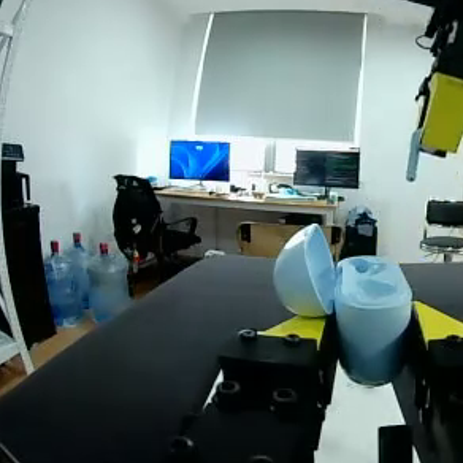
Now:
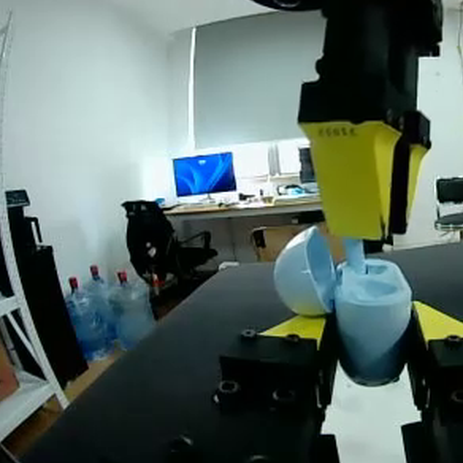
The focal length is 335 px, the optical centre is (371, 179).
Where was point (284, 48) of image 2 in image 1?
[300, 48]
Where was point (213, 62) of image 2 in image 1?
[226, 51]
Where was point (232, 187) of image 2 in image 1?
[225, 178]
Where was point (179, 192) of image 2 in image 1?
[172, 174]
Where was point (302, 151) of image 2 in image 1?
[300, 153]
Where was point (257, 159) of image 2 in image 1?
[254, 154]
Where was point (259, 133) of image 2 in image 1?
[259, 129]
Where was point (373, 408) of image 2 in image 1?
[350, 407]
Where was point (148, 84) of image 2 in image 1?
[158, 62]
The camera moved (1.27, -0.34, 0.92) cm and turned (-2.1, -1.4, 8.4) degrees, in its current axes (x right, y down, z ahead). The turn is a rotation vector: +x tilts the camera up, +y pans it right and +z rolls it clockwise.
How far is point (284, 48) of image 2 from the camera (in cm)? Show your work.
In image 1: (300, 48)
Lens distortion: too large to triangulate
Estimated depth ≈ 279.7 cm
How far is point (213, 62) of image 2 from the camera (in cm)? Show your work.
In image 1: (226, 51)
Lens distortion: too large to triangulate
Estimated depth ≈ 277.2 cm
